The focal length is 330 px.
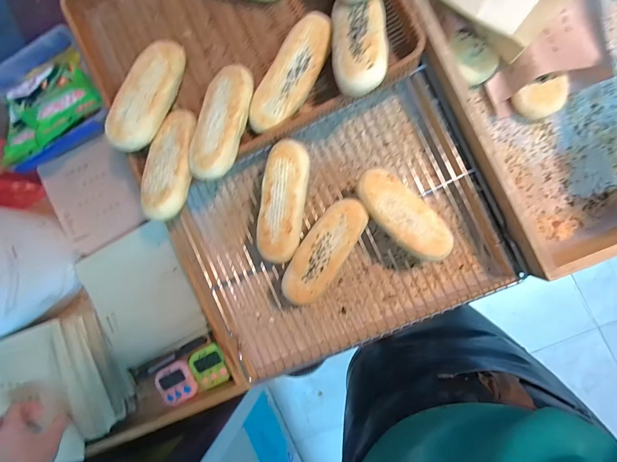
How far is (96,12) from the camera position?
1.595 ft

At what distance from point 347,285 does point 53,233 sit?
0.47 meters

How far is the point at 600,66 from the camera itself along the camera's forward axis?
40.4cm

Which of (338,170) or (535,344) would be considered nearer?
(338,170)

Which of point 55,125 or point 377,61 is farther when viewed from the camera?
point 55,125

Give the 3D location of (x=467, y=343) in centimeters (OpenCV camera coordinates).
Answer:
(28.1, 19.8, 58.7)

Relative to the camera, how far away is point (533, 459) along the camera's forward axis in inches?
9.19

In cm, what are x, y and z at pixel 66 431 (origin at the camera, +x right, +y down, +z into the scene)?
(-34.8, 28.9, 47.8)

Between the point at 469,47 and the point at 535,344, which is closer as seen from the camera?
the point at 469,47

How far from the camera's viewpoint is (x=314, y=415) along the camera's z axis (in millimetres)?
1356

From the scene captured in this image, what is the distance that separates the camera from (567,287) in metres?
1.22

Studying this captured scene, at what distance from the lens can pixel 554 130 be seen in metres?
0.44

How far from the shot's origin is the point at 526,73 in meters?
0.41

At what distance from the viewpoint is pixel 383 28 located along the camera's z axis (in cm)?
37.3

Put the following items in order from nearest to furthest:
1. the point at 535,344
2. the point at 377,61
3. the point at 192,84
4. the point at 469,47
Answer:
the point at 377,61
the point at 469,47
the point at 192,84
the point at 535,344

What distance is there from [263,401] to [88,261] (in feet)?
2.80

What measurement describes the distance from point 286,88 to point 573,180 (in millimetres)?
398

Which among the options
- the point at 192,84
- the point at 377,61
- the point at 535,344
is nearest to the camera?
the point at 377,61

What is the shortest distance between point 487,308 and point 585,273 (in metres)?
0.35

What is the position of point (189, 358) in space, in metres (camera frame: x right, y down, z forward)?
(-0.191, 0.205, 0.536)

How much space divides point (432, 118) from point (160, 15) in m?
0.41

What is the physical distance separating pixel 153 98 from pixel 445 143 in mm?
378

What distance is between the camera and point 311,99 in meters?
0.45
